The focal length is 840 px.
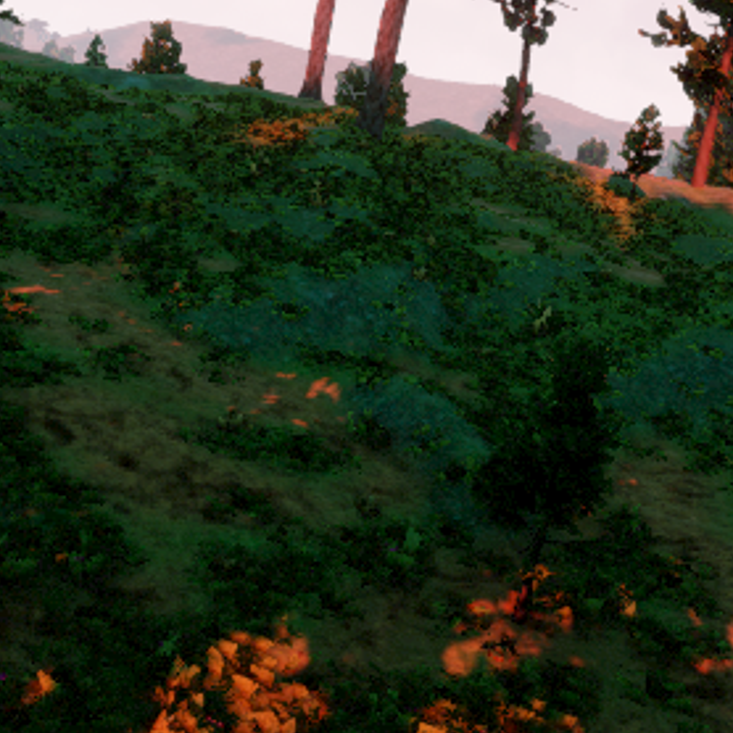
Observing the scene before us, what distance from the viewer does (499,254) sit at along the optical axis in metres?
22.9

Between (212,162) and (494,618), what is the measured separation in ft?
63.9

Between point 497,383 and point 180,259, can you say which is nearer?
point 497,383

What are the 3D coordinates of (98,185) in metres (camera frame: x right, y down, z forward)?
(-6.94, -4.61, 24.24)

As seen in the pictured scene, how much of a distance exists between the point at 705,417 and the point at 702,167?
29716mm

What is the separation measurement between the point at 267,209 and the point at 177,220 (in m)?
2.63

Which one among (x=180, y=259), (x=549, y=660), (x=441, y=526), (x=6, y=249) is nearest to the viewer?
(x=549, y=660)

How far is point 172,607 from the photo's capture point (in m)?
9.15

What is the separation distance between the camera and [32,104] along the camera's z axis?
27.6 m

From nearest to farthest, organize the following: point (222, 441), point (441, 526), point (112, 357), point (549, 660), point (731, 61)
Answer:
point (549, 660)
point (441, 526)
point (222, 441)
point (112, 357)
point (731, 61)

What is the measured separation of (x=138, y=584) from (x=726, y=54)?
42.7 meters

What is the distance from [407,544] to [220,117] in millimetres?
23588

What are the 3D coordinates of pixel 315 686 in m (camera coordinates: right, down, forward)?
(-0.51, 3.32, 8.46)

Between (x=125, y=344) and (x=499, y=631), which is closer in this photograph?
(x=499, y=631)

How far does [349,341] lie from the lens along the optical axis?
17.6 metres

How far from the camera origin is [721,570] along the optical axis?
12.0 metres

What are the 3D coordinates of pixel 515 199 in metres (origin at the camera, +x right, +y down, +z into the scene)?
(5.71, -6.07, 31.99)

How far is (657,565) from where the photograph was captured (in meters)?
11.9

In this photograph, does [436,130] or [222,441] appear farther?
[436,130]

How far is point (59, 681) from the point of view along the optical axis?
7.50 m

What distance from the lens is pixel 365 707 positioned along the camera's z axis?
834 cm

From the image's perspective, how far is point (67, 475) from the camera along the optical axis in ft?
36.2

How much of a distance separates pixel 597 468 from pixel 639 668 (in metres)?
2.72
